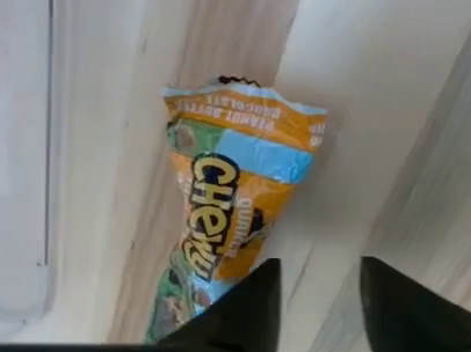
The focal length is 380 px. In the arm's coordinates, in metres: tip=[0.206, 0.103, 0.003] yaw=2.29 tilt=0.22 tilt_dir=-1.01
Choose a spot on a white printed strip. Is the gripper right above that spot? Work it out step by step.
White printed strip: pixel (248, 90)
Where the gripper would land: (330, 254)
Offset right in the image ≈ -0.018 m
Offset up in the image ≈ 0.051 m
Image right, in the arm's axes = (cos(yaw), sin(yaw)) = (cos(2.29), sin(2.29)) = (-0.659, 0.752)
Image up, in the arm's axes = (-sin(yaw), cos(yaw)) = (-0.752, -0.659)
Move = offset right × image right + offset up × image up = -0.018 × (-0.659, 0.752) + 0.051 × (-0.752, -0.659) = (-0.026, -0.047) m
Goal = tip + move = (0.206, 0.103) + (-0.026, -0.047) = (0.180, 0.056) m
Length of the move = √((-0.026)² + (-0.047)²) = 0.054 m
Lined up (within 0.02 m)? 0.054 ≥ 0.02, so no
